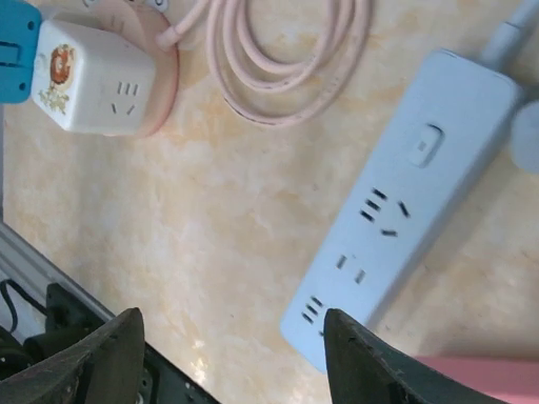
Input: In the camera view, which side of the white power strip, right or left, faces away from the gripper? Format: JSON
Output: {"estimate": "right"}
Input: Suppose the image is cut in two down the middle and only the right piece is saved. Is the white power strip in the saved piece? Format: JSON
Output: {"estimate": "yes"}
